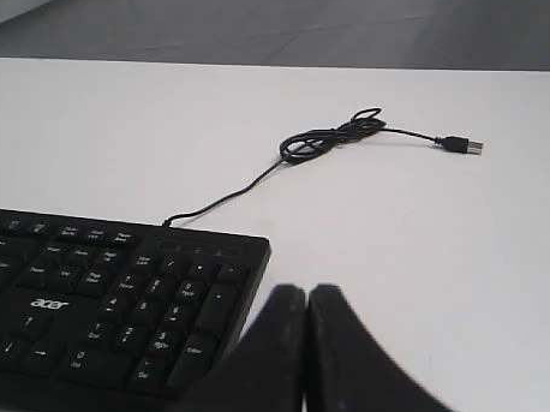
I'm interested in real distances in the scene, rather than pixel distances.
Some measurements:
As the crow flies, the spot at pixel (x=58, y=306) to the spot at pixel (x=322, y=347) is 28.7 cm.
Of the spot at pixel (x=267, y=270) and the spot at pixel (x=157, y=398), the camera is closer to the spot at pixel (x=157, y=398).
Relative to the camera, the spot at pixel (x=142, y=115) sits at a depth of 59.0 cm.
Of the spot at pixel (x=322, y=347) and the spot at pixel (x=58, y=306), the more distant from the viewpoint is the spot at pixel (x=58, y=306).
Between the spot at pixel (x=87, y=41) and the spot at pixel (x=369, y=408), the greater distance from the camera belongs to the spot at pixel (x=87, y=41).
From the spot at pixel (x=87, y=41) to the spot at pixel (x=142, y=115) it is 68.4 cm.
